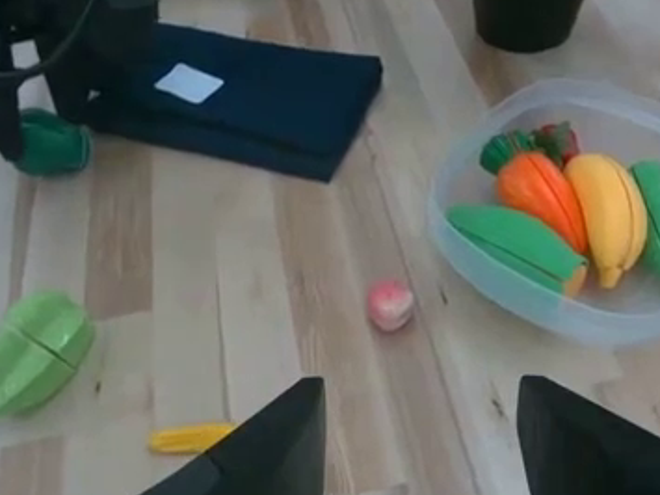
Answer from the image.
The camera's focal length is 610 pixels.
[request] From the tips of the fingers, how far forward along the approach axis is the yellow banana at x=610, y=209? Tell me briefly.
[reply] About 24.8 cm along the axis.
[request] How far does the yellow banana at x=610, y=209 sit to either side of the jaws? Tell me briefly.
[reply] Something like 12.9 cm to the right.
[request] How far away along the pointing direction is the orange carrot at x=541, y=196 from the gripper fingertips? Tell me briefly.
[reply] 26.3 cm forward.
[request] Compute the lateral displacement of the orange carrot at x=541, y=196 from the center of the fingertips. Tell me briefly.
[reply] 9.2 cm to the right, roughly.
